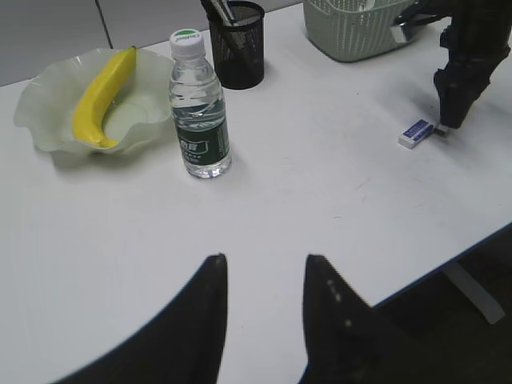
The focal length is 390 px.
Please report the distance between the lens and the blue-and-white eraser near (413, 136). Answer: Looks like 505 mm.
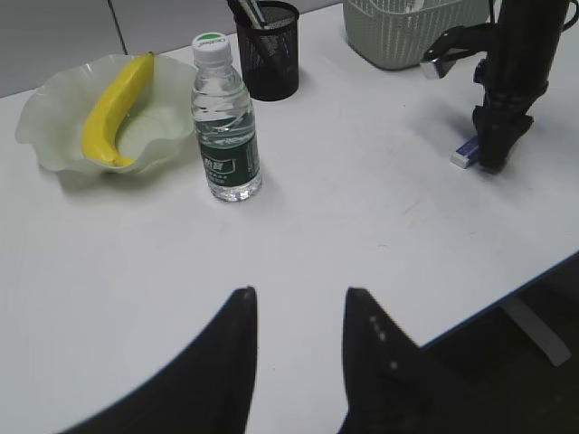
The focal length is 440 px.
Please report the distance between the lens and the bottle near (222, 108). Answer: Looks like 399 mm.
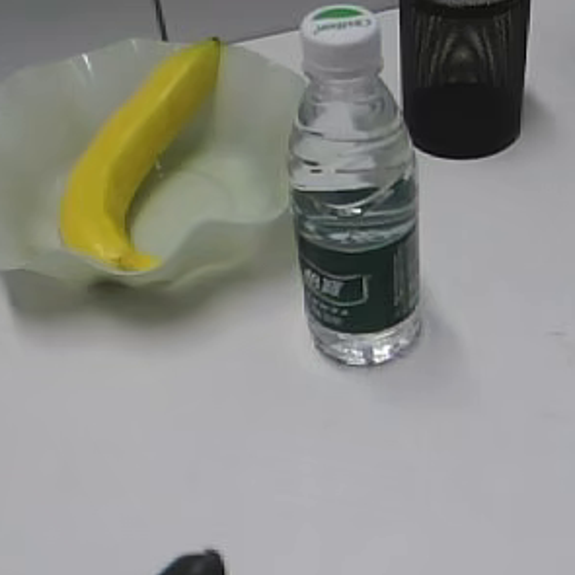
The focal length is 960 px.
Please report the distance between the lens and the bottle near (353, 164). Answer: Looks like 400 mm.
